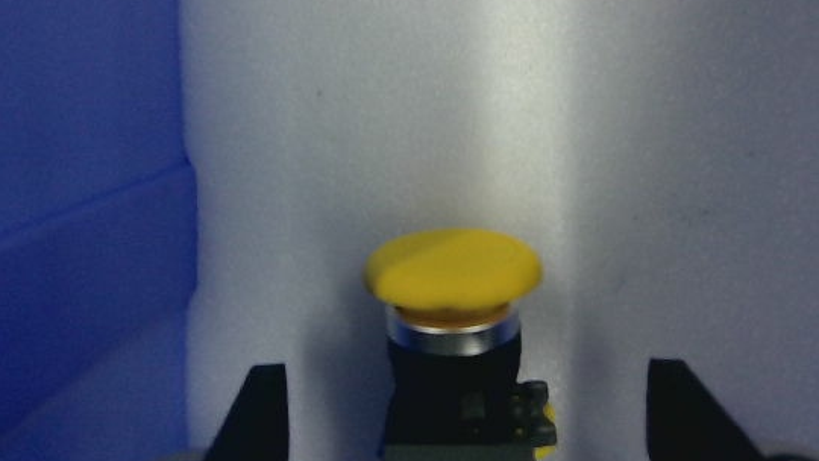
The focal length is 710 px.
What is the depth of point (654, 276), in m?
0.171
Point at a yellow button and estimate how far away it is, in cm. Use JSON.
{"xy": [451, 270], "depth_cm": 15.1}
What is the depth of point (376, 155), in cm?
17.4
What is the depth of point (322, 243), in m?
0.177
